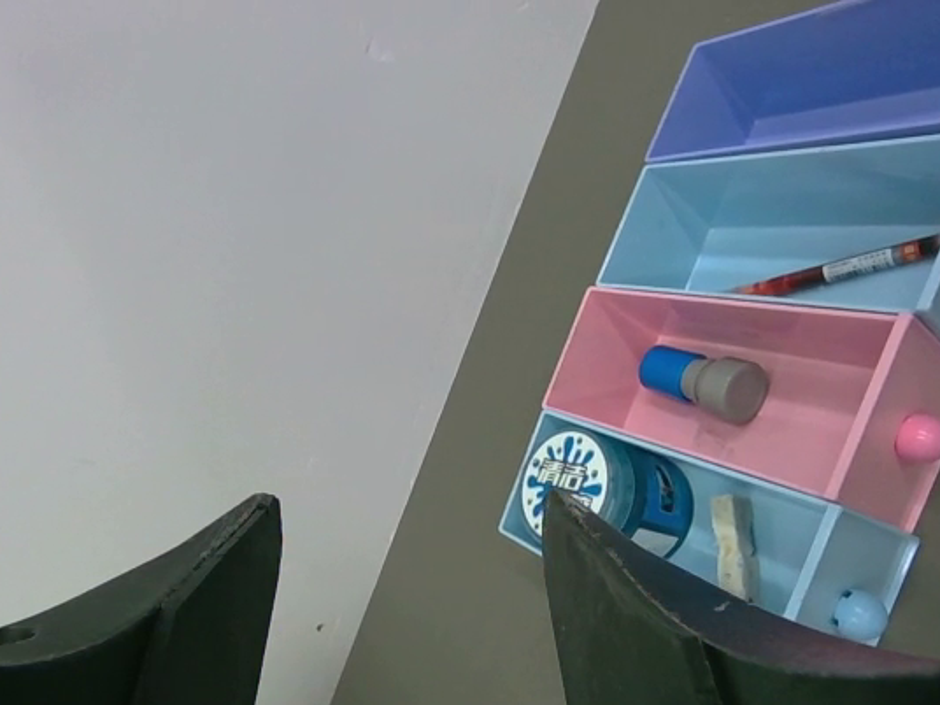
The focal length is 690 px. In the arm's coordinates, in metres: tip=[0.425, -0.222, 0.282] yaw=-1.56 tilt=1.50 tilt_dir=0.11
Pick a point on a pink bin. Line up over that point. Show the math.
Pink bin: at (853, 372)
Where the gripper would land: (913, 674)
Gap right in the image ≈ 0.024 m (as if seen from straight overhead; perspective puts the point's pixel left of the landing spot)
Gap up in the image ≈ 0.135 m
Image right, in the arm's axes = (cos(yaw), sin(yaw)) = (cos(-1.56), sin(-1.56)) = (0.011, -1.000)
Image up, in the arm's axes = (-sin(yaw), cos(yaw)) = (1.000, 0.011)
Move = gap right × image right + gap up × image up = 0.024 × (0.011, -1.000) + 0.135 × (1.000, 0.011) = (0.135, -0.023) m
Target = tip + move = (0.425, -0.222) + (0.135, -0.023) = (0.560, -0.245) m
Distance to move = √(0.135² + (-0.023)²) = 0.137 m
Lined up already (within 0.02 m)? 0.137 ≥ 0.02, so no
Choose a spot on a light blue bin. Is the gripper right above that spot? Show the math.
Light blue bin: at (716, 227)
Where the gripper would land: (913, 674)
Gap right in the image ≈ -0.009 m
Gap up in the image ≈ 0.260 m
Image right, in the arm's axes = (cos(yaw), sin(yaw)) = (cos(-1.56), sin(-1.56)) = (0.011, -1.000)
Image up, in the arm's axes = (-sin(yaw), cos(yaw)) = (1.000, 0.011)
Move = gap right × image right + gap up × image up = -0.009 × (0.011, -1.000) + 0.260 × (1.000, 0.011) = (0.260, 0.012) m
Target = tip + move = (0.425, -0.222) + (0.260, 0.012) = (0.685, -0.210) m
Distance to move = √(0.260² + 0.012²) = 0.260 m
Lined up (within 0.02 m)? 0.260 ≥ 0.02, so no
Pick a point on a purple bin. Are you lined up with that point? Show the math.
Purple bin: at (847, 71)
Where the gripper would land: (913, 674)
Gap right in the image ≈ 0.085 m (as if seen from straight overhead; perspective puts the point's pixel left of the landing spot)
Gap up in the image ≈ 0.280 m
Image right, in the arm's axes = (cos(yaw), sin(yaw)) = (cos(-1.56), sin(-1.56)) = (0.011, -1.000)
Image up, in the arm's axes = (-sin(yaw), cos(yaw)) = (1.000, 0.011)
Move = gap right × image right + gap up × image up = 0.085 × (0.011, -1.000) + 0.280 × (1.000, 0.011) = (0.281, -0.082) m
Target = tip + move = (0.425, -0.222) + (0.281, -0.082) = (0.706, -0.304) m
Distance to move = √(0.281² + (-0.082)²) = 0.293 m
Lined up (within 0.02 m)? 0.293 ≥ 0.02, so no
